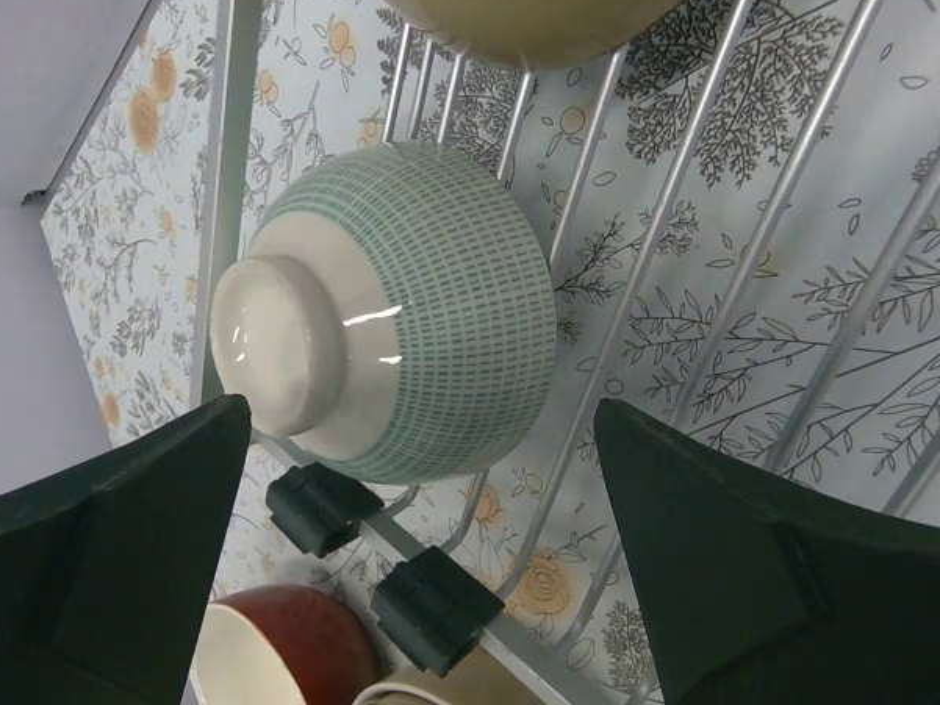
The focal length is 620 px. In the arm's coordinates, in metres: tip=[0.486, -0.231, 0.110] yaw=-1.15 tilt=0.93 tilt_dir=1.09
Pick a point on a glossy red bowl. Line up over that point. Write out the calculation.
Glossy red bowl: pixel (277, 643)
Going straight down, the gripper lands at: (449, 399)
Gap right in the image ≈ -0.124 m
Gap up in the image ≈ -0.152 m
Image right, in the arm's axes = (cos(yaw), sin(yaw)) = (cos(-1.15), sin(-1.15)) = (0.408, -0.913)
Image up, in the arm's axes = (-sin(yaw), cos(yaw)) = (0.913, 0.408)
Move = gap right × image right + gap up × image up = -0.124 × (0.408, -0.913) + (-0.152) × (0.913, 0.408) = (-0.189, 0.051) m
Goal = tip + move = (0.486, -0.231) + (-0.189, 0.051) = (0.297, -0.180) m
Length of the move = √((-0.189)² + 0.051²) = 0.196 m
Lined up before the move (within 0.02 m)? 0.196 ≥ 0.02, so no
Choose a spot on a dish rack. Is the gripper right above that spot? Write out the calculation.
Dish rack: pixel (541, 669)
Going straight down, the gripper lands at: (449, 399)
Gap right in the image ≈ 0.022 m
Gap up in the image ≈ -0.078 m
Image right, in the arm's axes = (cos(yaw), sin(yaw)) = (cos(-1.15), sin(-1.15)) = (0.408, -0.913)
Image up, in the arm's axes = (-sin(yaw), cos(yaw)) = (0.913, 0.408)
Move = gap right × image right + gap up × image up = 0.022 × (0.408, -0.913) + (-0.078) × (0.913, 0.408) = (-0.062, -0.052) m
Goal = tip + move = (0.486, -0.231) + (-0.062, -0.052) = (0.424, -0.283) m
Length of the move = √((-0.062)² + (-0.052)²) = 0.081 m
Lined up (within 0.02 m)? 0.081 ≥ 0.02, so no
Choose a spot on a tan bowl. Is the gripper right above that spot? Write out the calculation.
Tan bowl: pixel (521, 10)
Going straight down, the gripper lands at: (449, 399)
Gap right in the image ≈ 0.020 m
Gap up in the image ≈ 0.087 m
Image right, in the arm's axes = (cos(yaw), sin(yaw)) = (cos(-1.15), sin(-1.15)) = (0.408, -0.913)
Image up, in the arm's axes = (-sin(yaw), cos(yaw)) = (0.913, 0.408)
Move = gap right × image right + gap up × image up = 0.020 × (0.408, -0.913) + 0.087 × (0.913, 0.408) = (0.088, 0.017) m
Goal = tip + move = (0.486, -0.231) + (0.088, 0.017) = (0.574, -0.214) m
Length of the move = √(0.088² + 0.017²) = 0.090 m
Lined up (within 0.02 m)? 0.090 ≥ 0.02, so no
